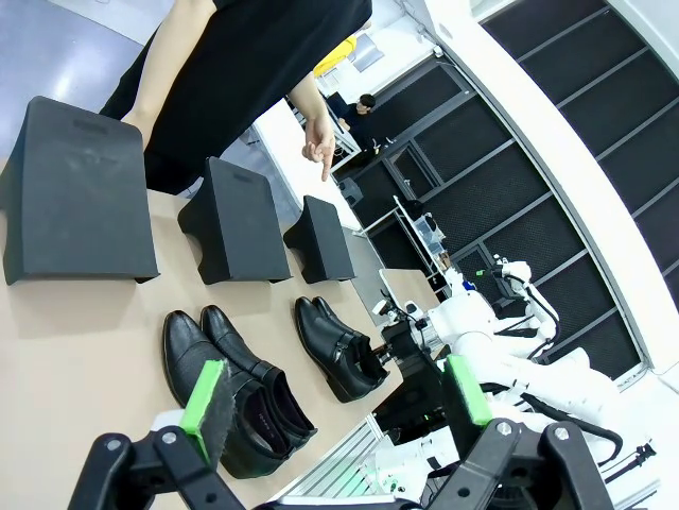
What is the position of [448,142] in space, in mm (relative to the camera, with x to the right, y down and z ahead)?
(1396, -1501, 4614)

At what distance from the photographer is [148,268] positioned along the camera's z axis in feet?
1.62

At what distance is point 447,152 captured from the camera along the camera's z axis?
15.186 ft

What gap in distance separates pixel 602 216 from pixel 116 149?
14.136 feet

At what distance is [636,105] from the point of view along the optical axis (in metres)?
3.09

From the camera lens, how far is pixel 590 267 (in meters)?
3.72

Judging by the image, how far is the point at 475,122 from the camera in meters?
4.43

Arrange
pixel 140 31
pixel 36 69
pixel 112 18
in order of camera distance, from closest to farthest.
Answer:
pixel 36 69
pixel 112 18
pixel 140 31

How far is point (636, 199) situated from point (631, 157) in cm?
45.6

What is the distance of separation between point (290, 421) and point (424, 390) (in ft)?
5.38

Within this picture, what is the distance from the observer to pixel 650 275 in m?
3.10

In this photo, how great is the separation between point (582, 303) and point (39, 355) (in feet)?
15.20

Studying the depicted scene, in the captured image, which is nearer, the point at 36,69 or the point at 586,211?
the point at 36,69

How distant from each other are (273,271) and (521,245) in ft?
13.57

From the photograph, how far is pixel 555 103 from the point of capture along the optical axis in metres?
3.59

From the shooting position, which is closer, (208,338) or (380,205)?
(208,338)

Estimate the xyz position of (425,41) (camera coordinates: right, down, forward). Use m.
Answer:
(1.129, -2.825, 4.336)

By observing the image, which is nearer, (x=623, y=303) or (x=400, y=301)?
(x=400, y=301)

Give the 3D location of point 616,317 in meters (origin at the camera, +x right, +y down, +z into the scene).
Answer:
(3.106, 0.626, 3.476)

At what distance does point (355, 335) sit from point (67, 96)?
5.925 feet

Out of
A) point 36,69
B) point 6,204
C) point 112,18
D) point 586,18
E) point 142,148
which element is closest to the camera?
point 6,204

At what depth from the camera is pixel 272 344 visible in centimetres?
75.3

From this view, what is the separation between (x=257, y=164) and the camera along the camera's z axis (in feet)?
9.16
